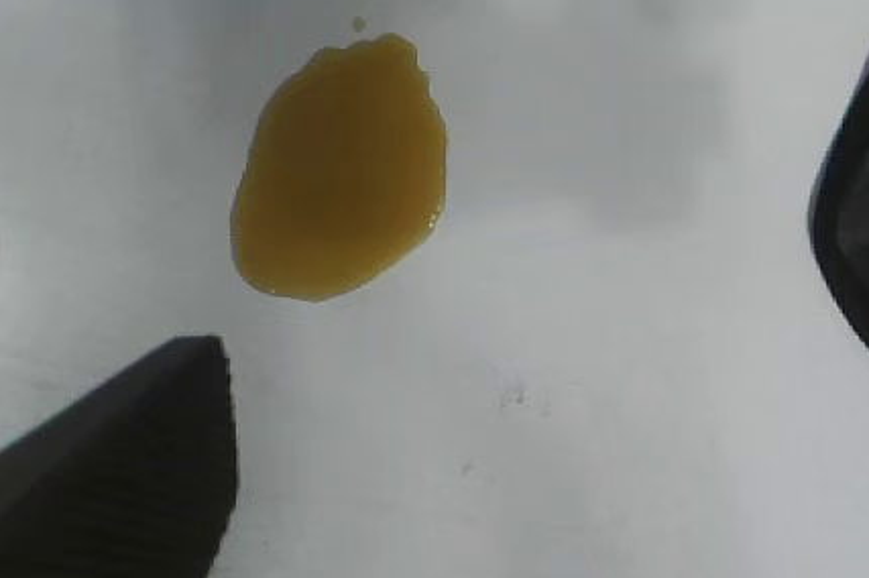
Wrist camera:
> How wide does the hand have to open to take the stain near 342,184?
0.051 metres
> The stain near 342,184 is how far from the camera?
0.267 metres
